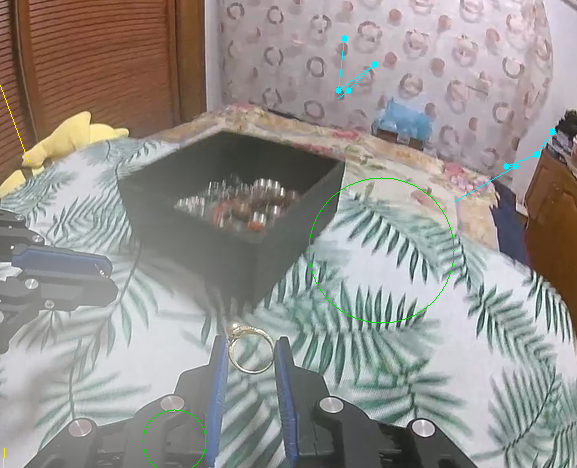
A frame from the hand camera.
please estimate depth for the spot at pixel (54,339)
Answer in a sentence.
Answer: The camera depth at the spot at pixel (54,339) is 14.7 cm.
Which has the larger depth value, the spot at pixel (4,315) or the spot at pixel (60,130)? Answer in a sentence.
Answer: Measured from the camera, the farther of the spot at pixel (4,315) and the spot at pixel (60,130) is the spot at pixel (60,130).
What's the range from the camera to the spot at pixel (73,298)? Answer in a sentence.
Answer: The estimated depth of the spot at pixel (73,298) from the camera is 11.5 cm.
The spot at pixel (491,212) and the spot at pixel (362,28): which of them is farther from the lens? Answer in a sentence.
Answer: Between the spot at pixel (362,28) and the spot at pixel (491,212), the one that lies farther from the camera is the spot at pixel (362,28).
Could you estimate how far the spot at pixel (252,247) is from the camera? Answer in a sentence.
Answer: The range from the camera to the spot at pixel (252,247) is 15.5 cm.
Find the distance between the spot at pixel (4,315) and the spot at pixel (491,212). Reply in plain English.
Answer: Straight-line distance, the spot at pixel (4,315) to the spot at pixel (491,212): 128.1 cm.
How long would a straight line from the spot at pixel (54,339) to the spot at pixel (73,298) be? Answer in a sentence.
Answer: The vector from the spot at pixel (54,339) to the spot at pixel (73,298) has a length of 7.2 cm.
